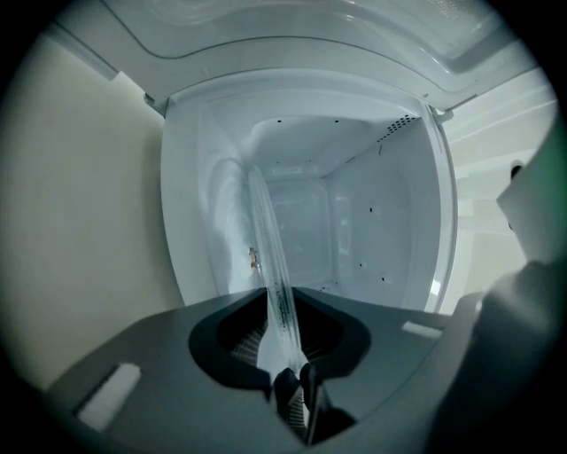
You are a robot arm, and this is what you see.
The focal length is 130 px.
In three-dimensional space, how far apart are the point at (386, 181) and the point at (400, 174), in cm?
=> Roughly 2.5 centimeters.
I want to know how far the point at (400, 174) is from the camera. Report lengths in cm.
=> Roughly 11.0 centimeters.
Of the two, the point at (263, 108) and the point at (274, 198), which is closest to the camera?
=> The point at (263, 108).
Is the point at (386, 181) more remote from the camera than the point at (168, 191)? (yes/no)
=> Yes.
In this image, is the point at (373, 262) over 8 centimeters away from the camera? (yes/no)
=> Yes.
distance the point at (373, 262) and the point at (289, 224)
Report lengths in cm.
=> Roughly 19.1 centimeters.
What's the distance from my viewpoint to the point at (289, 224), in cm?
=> Roughly 31.4 centimeters.
